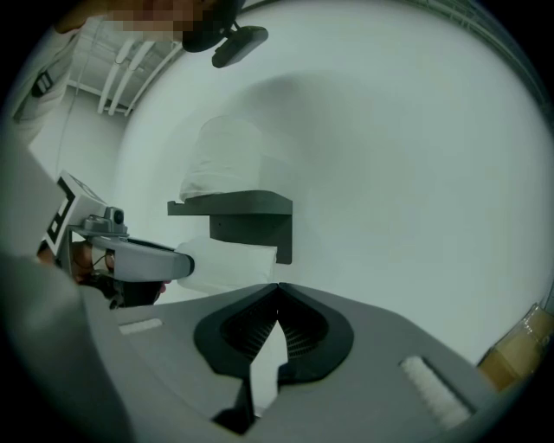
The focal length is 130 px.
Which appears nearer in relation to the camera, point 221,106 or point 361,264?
point 361,264

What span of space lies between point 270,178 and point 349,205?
12.7 centimetres

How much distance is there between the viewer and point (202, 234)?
254 mm

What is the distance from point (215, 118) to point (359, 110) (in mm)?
222

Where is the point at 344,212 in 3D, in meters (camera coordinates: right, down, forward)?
(0.093, -0.010, 0.173)

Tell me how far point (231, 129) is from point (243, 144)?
2.3 centimetres

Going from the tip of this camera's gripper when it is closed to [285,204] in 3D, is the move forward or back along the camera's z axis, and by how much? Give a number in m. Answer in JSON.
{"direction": "forward", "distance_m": 0.057}

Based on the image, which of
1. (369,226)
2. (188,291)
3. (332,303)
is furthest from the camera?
(188,291)

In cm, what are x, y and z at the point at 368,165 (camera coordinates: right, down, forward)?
(13.0, -7.8, 15.9)

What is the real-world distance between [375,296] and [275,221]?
0.646 feet

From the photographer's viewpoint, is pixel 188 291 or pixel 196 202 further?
pixel 188 291

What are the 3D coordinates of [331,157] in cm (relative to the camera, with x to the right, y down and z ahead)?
(8.0, -9.3, 17.6)

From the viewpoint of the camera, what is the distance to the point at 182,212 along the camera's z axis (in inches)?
5.61

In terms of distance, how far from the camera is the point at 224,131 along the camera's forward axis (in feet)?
0.420

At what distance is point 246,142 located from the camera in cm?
14.1

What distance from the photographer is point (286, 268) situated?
200 mm

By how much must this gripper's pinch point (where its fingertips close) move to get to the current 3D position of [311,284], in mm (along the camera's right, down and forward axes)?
(58, 48, 81)

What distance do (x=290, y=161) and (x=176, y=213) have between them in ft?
0.598

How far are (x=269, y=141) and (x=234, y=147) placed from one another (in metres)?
0.098

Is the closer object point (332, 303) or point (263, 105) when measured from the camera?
point (332, 303)

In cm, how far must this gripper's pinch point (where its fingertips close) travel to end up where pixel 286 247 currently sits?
9.2

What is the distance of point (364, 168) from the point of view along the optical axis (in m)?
0.161

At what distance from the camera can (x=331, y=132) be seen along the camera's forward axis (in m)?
0.174

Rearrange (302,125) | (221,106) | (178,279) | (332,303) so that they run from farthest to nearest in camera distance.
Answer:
(221,106), (302,125), (178,279), (332,303)

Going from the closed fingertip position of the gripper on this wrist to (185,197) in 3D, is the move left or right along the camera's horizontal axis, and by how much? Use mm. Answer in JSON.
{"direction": "left", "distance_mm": 101}

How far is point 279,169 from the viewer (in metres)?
0.202

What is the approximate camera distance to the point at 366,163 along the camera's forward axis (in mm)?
160
